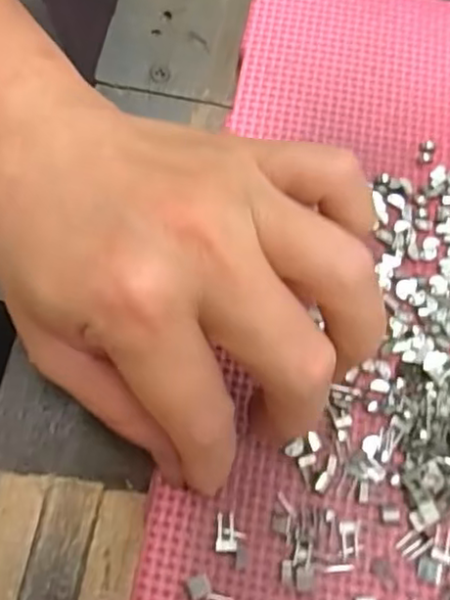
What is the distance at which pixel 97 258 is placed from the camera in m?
0.158

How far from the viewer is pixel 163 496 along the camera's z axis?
21.5 cm

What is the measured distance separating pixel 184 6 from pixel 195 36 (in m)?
0.018

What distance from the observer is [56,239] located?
16.5 cm

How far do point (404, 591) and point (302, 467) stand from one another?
0.149ft

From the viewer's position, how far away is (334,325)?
171mm

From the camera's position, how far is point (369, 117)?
0.848 ft

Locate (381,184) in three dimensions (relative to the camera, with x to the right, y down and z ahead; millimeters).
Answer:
(58, -44, 245)

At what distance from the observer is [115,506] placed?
0.225 meters

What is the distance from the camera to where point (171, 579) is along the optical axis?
0.208m

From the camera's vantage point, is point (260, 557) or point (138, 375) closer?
point (138, 375)

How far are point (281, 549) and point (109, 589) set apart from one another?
2.22 inches

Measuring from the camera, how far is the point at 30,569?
0.711ft

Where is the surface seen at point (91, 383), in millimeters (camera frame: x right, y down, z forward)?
(-39, 23, 191)

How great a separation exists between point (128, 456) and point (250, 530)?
0.157 ft

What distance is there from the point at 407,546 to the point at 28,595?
0.392ft

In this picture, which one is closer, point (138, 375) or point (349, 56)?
point (138, 375)

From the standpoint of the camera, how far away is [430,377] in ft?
0.747

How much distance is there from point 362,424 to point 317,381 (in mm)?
65

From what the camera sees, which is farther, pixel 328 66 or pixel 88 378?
pixel 328 66

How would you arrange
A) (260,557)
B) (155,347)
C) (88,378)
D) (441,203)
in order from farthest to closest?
1. (441,203)
2. (260,557)
3. (88,378)
4. (155,347)

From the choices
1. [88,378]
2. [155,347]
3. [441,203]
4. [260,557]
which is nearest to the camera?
[155,347]

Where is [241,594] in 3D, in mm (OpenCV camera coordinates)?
(4, 87, 208)
